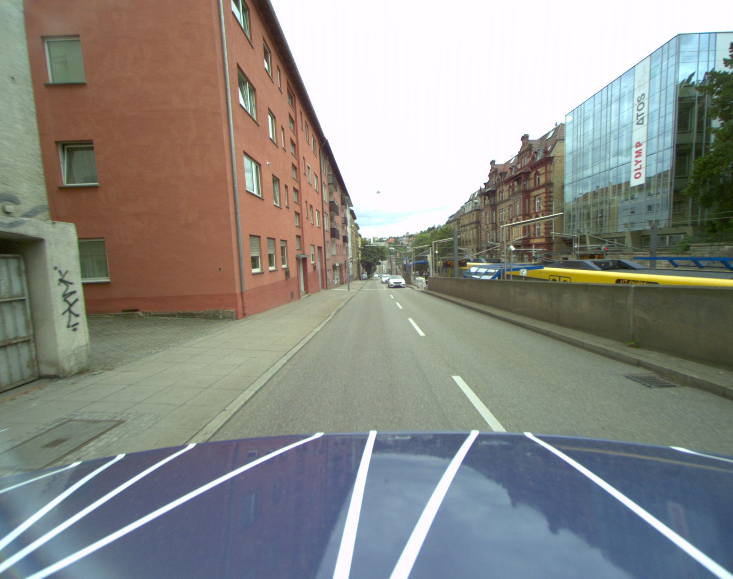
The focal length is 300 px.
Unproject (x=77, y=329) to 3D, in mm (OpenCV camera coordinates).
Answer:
(-4155, 566, 4456)

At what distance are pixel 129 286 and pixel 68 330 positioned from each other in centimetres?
611

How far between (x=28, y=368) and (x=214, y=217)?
237 inches

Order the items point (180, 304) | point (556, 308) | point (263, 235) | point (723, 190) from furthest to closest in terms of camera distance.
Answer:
1. point (723, 190)
2. point (263, 235)
3. point (180, 304)
4. point (556, 308)

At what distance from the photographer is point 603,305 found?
5.68 m

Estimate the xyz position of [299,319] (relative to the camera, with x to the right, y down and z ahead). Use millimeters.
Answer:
(-2377, 1070, 10841)

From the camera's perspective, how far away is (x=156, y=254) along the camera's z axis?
9.35 m

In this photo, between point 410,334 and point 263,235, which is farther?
point 263,235

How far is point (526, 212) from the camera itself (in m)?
44.9

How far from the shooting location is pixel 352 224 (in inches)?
2612

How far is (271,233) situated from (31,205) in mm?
9181

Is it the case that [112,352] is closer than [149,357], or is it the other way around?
[149,357]

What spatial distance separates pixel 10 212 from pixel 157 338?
180 inches

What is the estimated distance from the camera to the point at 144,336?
784 cm

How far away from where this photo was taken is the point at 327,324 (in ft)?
32.9

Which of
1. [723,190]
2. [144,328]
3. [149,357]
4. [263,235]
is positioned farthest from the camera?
[723,190]

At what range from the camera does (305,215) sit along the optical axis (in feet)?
64.8

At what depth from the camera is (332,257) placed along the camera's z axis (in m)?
31.7

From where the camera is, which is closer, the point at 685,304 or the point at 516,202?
the point at 685,304

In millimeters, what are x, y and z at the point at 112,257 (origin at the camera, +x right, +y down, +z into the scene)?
(-7755, -983, 9381)

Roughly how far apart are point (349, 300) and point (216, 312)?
9.48 m

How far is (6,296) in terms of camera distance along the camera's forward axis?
389 cm

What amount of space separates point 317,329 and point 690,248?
2972 cm
